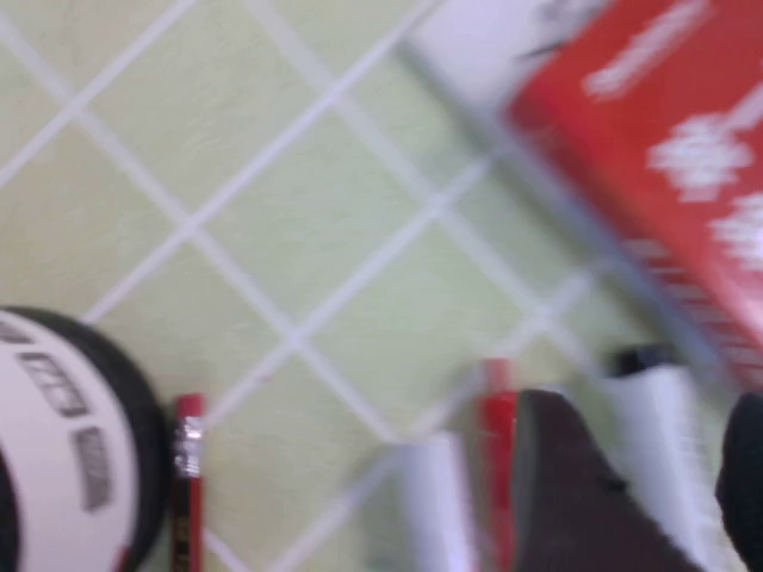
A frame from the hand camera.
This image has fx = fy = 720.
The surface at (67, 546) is 5.8 cm above the table.
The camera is 18.2 cm above the table.
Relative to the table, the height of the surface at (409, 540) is 0.0 cm.
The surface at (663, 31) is 1.9 cm above the table.
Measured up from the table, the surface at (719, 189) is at 1.8 cm.
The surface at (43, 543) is 6.5 cm above the table.
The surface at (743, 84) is 1.8 cm above the table.
